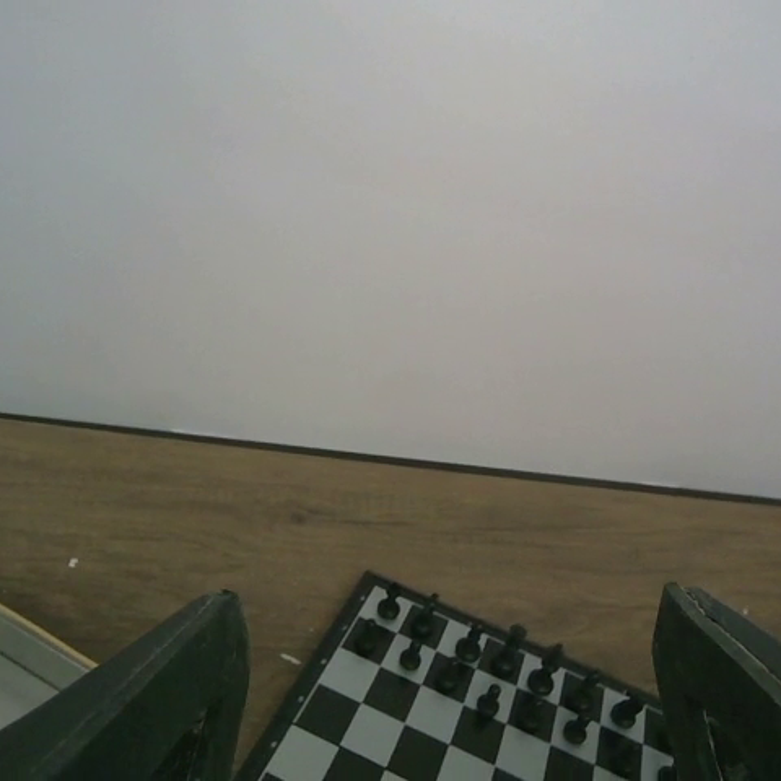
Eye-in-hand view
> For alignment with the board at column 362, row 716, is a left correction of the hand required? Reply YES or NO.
YES
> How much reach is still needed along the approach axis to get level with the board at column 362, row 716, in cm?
21.4 cm
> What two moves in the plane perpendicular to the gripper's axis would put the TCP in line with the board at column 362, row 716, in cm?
left by 5.7 cm, then down by 29.0 cm
